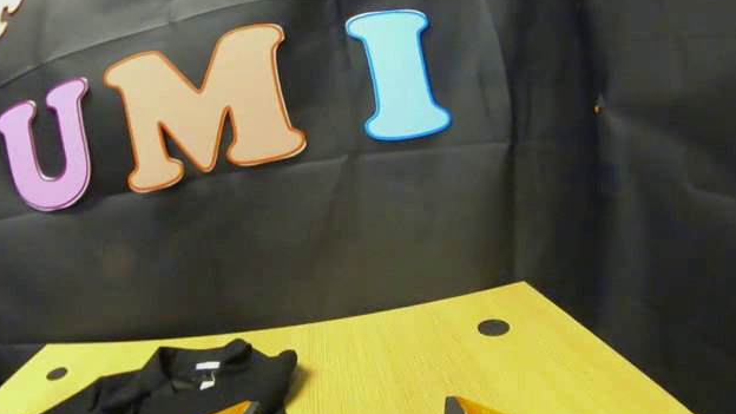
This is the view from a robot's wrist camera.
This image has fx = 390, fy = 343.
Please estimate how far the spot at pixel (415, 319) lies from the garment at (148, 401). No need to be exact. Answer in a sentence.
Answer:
As the crow flies, the spot at pixel (415, 319) to the garment at (148, 401) is 45 centimetres.
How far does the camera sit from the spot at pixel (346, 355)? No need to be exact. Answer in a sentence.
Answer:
Measured from the camera, the spot at pixel (346, 355) is 53 centimetres away.
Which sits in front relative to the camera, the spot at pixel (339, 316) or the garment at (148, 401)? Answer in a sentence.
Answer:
Of the spot at pixel (339, 316) and the garment at (148, 401), nearest the camera position is the garment at (148, 401).
